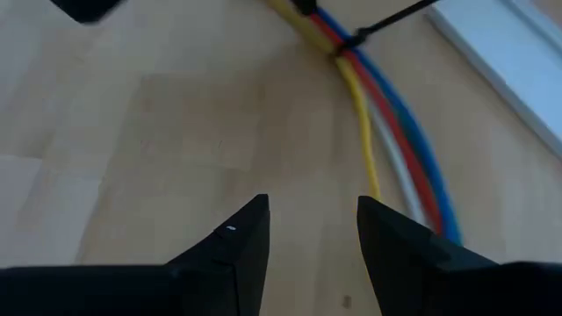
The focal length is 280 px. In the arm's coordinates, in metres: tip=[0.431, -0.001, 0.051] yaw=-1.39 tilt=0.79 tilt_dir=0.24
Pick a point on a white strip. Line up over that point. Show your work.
White strip: at (507, 49)
Spot straight below the gripper: (310, 228)
Offset right in the picture ≈ 0.129 m
Offset up in the picture ≈ 0.109 m
Picture right, in the arm's axes = (cos(yaw), sin(yaw)) = (cos(-1.39), sin(-1.39)) = (0.180, -0.984)
Picture up, in the arm's axes = (-sin(yaw), cos(yaw)) = (0.984, 0.180)
Move = offset right × picture right + offset up × picture up = 0.129 × (0.180, -0.984) + 0.109 × (0.984, 0.180) = (0.130, -0.107) m
Target = tip + move = (0.431, -0.001) + (0.130, -0.107) = (0.561, -0.108) m
Length of the move = √(0.130² + (-0.107)²) = 0.168 m
Already lined up (within 0.02 m)? 0.168 ≥ 0.02, so no
